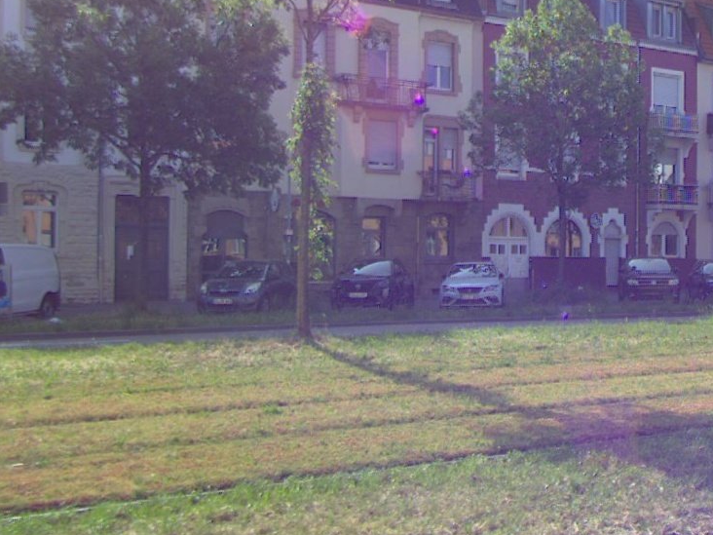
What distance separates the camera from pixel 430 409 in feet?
28.5

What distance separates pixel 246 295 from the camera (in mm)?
24143

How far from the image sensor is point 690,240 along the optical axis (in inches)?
1744

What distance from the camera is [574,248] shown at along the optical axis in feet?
138

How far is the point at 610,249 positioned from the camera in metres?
42.6

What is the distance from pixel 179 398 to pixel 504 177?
3191 centimetres

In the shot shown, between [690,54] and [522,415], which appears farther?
[690,54]

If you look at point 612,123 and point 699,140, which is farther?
point 699,140

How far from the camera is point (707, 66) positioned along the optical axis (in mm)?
44653

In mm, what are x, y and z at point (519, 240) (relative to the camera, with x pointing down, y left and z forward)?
(-1159, -7162, 41275)

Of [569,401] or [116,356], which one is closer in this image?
[569,401]

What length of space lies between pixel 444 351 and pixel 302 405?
175 inches

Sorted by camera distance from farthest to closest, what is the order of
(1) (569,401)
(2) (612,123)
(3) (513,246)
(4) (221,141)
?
1. (3) (513,246)
2. (2) (612,123)
3. (4) (221,141)
4. (1) (569,401)

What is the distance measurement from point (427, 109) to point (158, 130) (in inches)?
664

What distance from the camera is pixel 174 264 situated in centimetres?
3475

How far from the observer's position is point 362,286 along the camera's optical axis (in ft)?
84.8

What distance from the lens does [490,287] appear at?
26.4m

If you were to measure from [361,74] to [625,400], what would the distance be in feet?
96.4

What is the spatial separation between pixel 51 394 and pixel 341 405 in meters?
2.94

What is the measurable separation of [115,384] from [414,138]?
27.9m

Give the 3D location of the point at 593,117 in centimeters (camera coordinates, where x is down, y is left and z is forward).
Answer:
(-518, -854, 3353)

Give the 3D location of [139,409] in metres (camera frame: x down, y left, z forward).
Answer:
(1.20, 1.85, 8.95)

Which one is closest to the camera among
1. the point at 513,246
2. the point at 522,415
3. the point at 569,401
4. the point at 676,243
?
the point at 522,415
